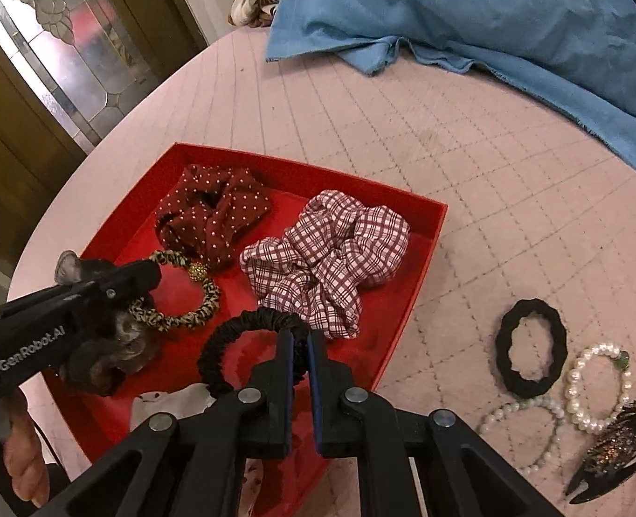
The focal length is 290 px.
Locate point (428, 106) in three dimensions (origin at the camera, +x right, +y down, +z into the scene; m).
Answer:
(0.117, -0.157, 0.252)

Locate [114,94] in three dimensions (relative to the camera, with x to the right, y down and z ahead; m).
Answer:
(-0.623, -0.526, 0.620)

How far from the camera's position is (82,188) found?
33.0 cm

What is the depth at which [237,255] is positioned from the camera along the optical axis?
7.44 inches

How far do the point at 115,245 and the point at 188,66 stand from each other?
1.607 feet

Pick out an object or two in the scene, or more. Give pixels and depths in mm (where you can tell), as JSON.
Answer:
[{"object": "leopard-print hair tie", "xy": [193, 296]}, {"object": "pink checked scrunchie", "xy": [328, 255]}, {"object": "thin black hair tie", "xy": [243, 325]}, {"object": "red tray", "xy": [421, 259]}, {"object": "blue cloth", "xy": [510, 3]}, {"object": "dark red dotted scrunchie", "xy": [211, 208], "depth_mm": 192}]

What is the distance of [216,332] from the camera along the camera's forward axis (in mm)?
142

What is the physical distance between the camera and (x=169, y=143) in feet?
1.01

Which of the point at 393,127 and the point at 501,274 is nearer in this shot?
the point at 501,274

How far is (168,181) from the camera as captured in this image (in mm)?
237

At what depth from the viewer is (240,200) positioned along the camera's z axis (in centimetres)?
19.1

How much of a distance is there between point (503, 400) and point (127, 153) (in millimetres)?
494

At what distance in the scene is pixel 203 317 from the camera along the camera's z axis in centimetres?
15.6

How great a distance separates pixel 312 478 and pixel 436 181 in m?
0.21

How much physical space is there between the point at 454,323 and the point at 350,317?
2.69 inches

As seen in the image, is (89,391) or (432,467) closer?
(432,467)

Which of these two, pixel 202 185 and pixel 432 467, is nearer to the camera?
pixel 432 467

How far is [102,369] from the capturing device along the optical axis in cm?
12.7
